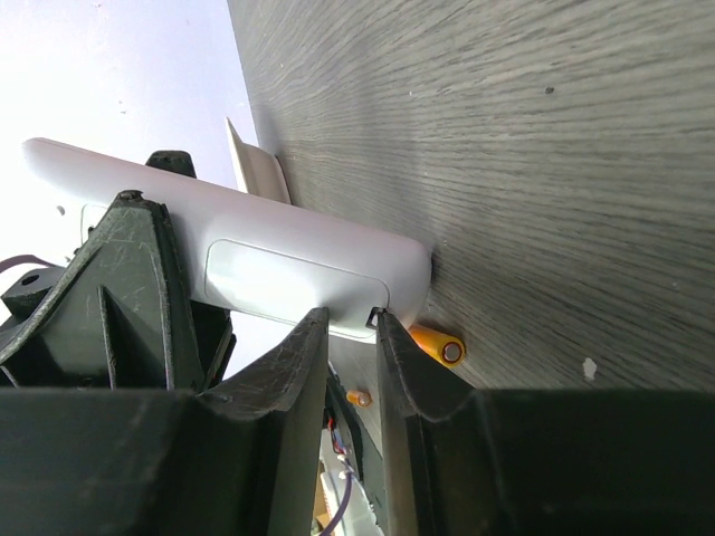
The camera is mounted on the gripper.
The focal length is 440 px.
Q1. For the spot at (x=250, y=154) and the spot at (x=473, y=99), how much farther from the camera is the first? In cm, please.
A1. Estimated 31.2 centimeters.

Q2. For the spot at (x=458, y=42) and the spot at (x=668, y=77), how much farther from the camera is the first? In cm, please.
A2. Estimated 4.6 centimeters.

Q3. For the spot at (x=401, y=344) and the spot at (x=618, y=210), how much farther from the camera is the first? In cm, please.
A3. Estimated 3.3 centimeters.

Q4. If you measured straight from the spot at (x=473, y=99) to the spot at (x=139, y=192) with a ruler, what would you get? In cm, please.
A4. Around 9.6 centimeters.

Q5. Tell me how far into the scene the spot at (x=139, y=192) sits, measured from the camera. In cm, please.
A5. I'd say 12.7 centimeters.

